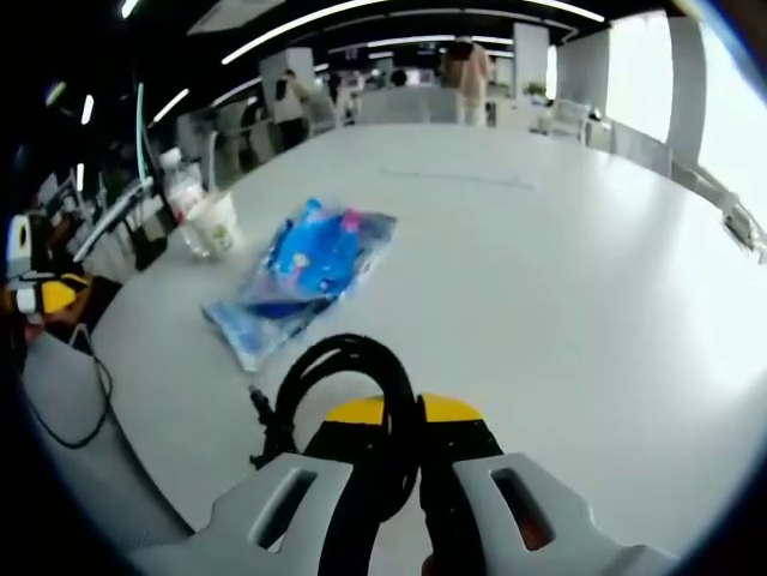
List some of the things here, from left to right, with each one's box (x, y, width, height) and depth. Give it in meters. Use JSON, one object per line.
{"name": "white paper cup", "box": [187, 192, 54, 66], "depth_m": 0.256}
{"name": "blue plastic package", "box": [204, 199, 191, 173], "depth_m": 0.248}
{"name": "white office chair", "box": [306, 92, 32, 45], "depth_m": 2.427}
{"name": "white office chair", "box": [358, 88, 71, 37], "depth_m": 0.924}
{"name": "white office chair", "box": [548, 100, 42, 44], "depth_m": 2.008}

